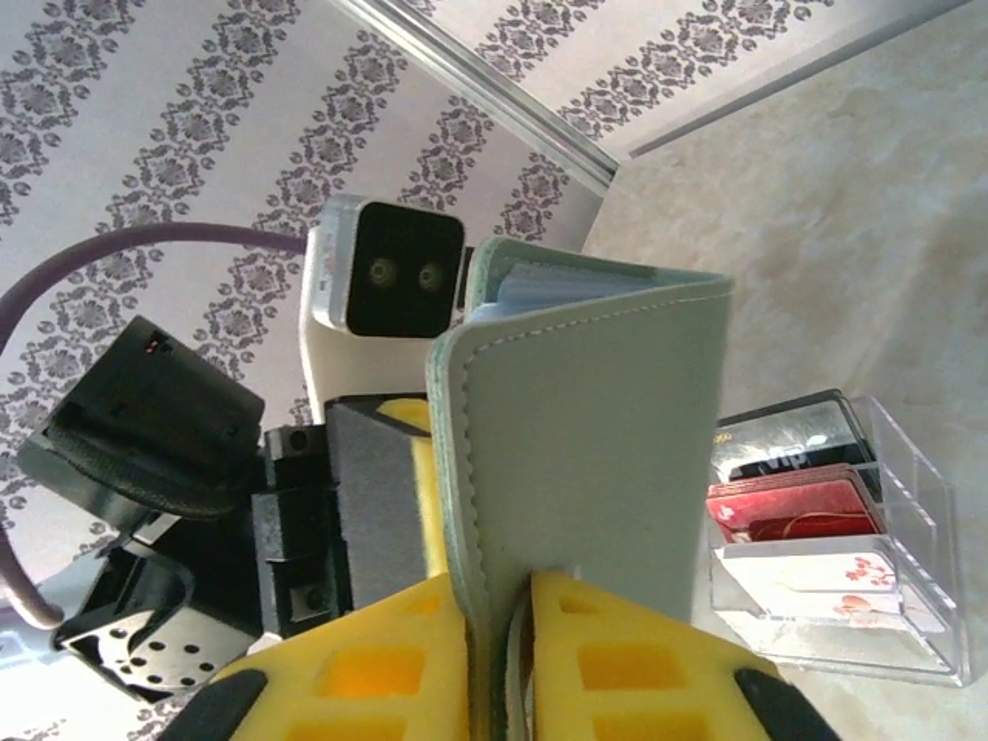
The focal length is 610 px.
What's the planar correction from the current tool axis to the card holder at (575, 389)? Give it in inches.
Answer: right by 0.4 inches, up by 1.2 inches
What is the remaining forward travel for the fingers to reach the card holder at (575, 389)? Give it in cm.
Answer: about 1.1 centimeters
